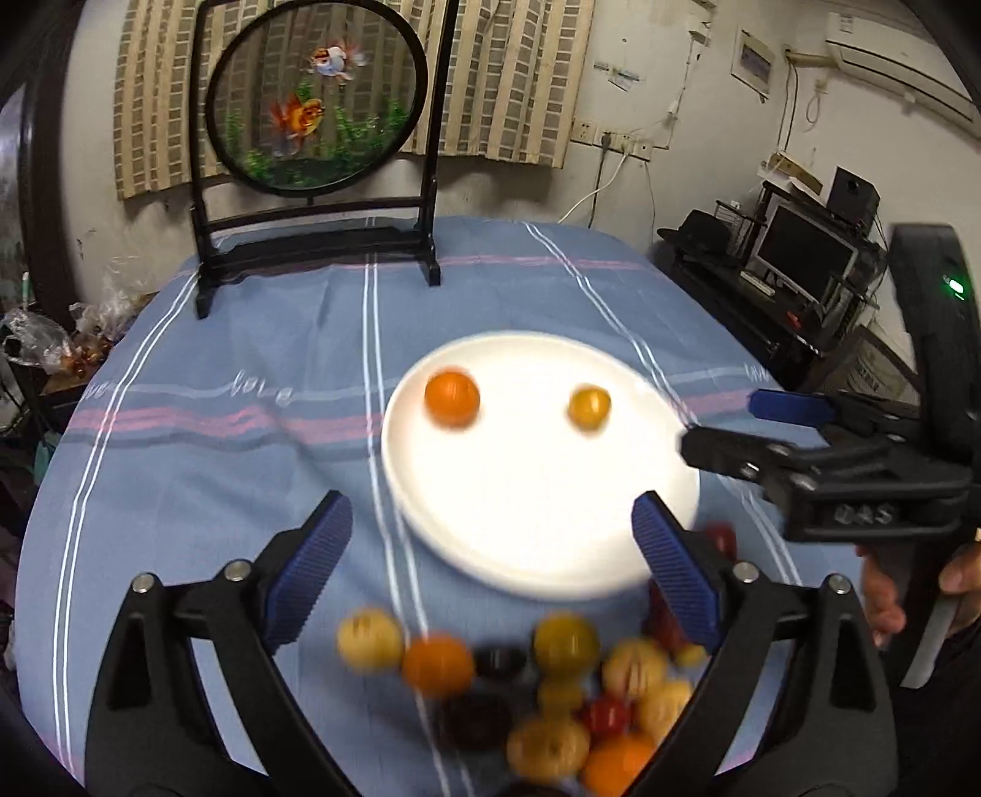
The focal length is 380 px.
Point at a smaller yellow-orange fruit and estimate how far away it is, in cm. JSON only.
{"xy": [588, 404], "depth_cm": 30.7}
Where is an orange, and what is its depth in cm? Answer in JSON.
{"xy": [452, 396], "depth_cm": 28.8}
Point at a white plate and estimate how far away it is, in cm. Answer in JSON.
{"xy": [539, 490], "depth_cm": 27.7}
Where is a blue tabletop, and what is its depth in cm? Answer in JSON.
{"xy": [245, 478], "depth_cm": 23.4}
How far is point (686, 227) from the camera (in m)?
1.143
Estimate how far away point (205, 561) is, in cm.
18.5
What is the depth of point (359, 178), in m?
0.432
